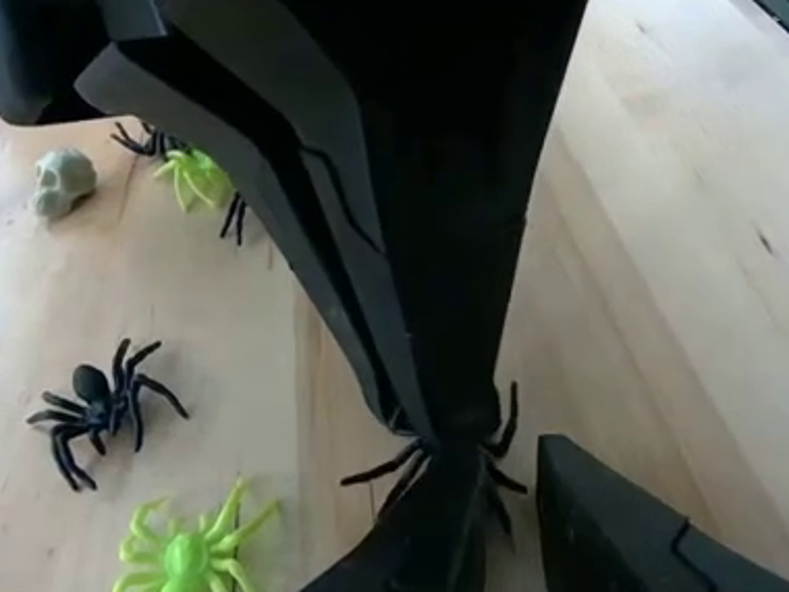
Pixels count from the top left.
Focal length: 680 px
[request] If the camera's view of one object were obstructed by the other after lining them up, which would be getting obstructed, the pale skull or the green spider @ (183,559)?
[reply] the pale skull
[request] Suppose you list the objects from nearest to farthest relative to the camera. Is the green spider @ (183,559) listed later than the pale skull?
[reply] no
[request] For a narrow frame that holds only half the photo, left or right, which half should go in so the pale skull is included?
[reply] left
